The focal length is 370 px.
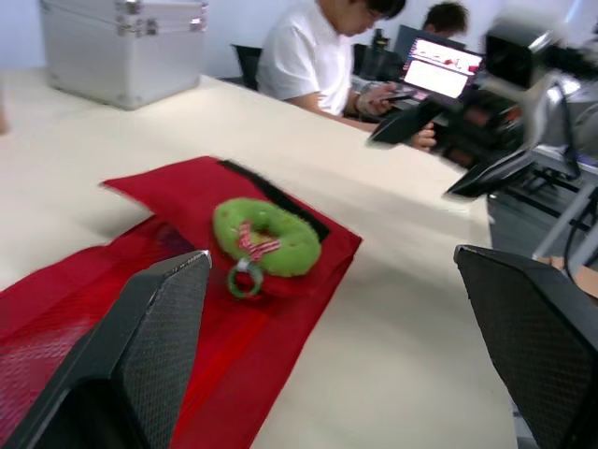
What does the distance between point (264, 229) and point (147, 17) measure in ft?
1.448

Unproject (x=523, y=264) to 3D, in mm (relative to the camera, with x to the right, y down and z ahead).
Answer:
(47, 8, 76)

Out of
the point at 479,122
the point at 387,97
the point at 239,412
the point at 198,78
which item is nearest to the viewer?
the point at 239,412

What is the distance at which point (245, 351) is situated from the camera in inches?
9.14

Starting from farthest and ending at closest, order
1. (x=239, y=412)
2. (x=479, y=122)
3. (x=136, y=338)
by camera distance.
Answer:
(x=479, y=122)
(x=239, y=412)
(x=136, y=338)

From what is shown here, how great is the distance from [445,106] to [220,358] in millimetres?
257

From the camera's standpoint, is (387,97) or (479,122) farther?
(387,97)

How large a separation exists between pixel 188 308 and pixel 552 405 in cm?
7.5

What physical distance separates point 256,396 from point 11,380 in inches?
4.88

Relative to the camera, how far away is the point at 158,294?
0.229 ft

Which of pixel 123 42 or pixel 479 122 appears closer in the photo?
pixel 479 122

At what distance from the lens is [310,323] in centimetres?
27.1

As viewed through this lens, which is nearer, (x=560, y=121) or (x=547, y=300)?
(x=547, y=300)

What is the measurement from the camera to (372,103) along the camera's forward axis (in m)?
1.086

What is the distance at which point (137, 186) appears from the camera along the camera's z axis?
0.265 metres

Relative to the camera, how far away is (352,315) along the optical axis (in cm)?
29.4

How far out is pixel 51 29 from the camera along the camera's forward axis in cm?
49.7

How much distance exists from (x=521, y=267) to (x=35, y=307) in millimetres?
251

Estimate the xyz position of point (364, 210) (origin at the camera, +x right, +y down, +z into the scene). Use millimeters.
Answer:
(77, -18, 439)

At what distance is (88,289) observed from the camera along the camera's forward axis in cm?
23.6

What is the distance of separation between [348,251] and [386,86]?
88.4 centimetres

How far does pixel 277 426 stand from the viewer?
0.675ft

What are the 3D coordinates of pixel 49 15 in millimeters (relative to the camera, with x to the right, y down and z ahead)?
(-341, -286, 488)
